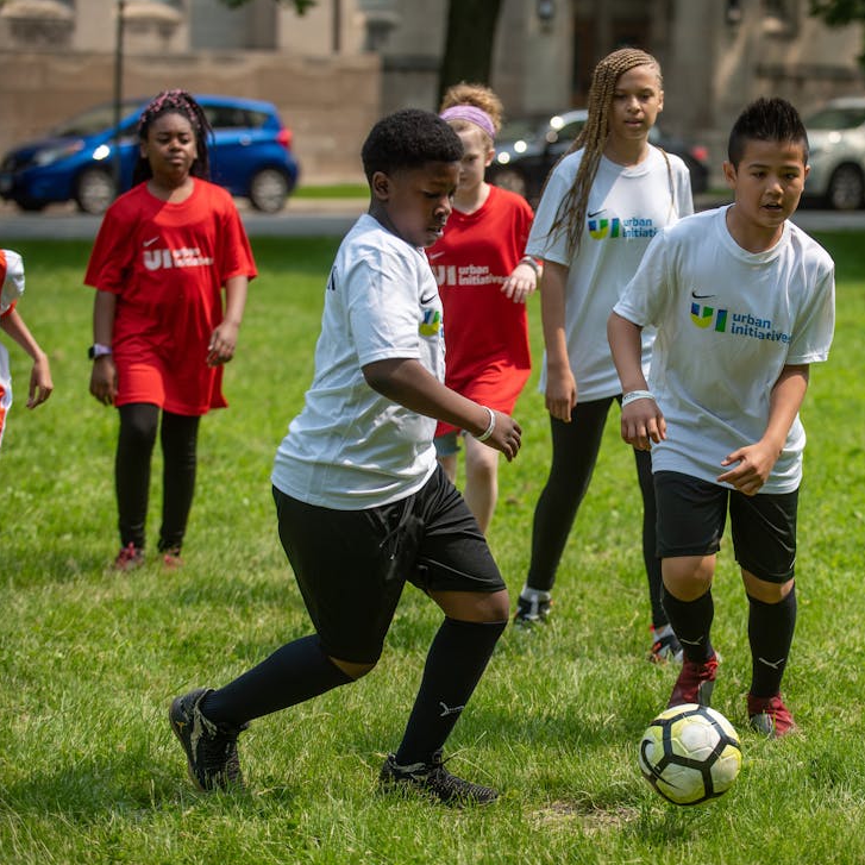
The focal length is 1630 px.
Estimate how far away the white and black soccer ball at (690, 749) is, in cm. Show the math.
Edges: (637, 755), (742, 755)
Real size ≈ 28.3 cm
Size in the image = 742 - 637 = 105 px
Depth = focal length * real size / size in the image = 1630 * 28.3 / 105 = 439.3 cm
